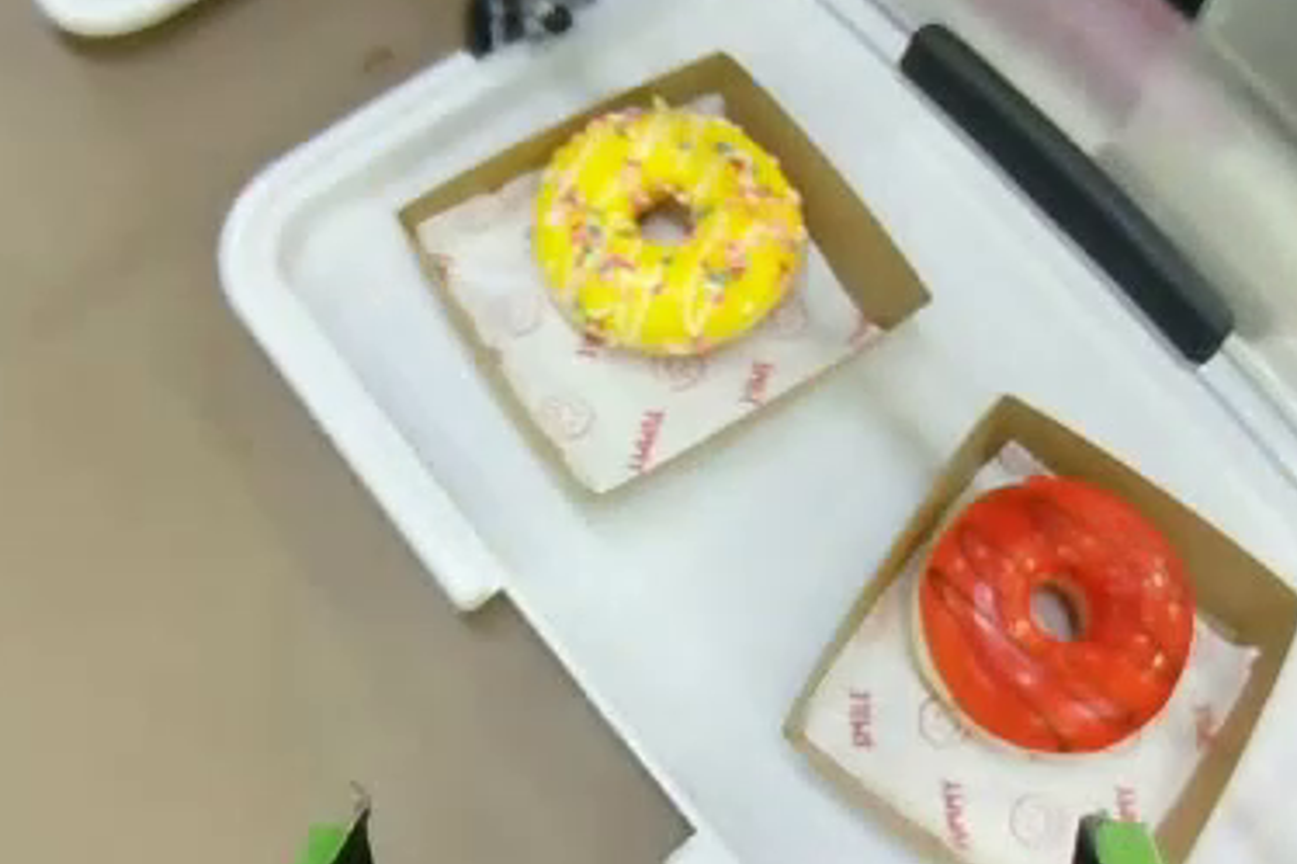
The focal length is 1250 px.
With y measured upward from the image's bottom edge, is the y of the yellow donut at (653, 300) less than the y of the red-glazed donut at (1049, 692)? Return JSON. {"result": "no"}
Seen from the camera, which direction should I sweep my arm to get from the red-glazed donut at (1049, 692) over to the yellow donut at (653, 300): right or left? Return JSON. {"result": "left"}
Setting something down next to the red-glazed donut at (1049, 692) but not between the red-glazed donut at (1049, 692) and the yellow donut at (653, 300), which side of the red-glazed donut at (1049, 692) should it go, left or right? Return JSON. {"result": "right"}
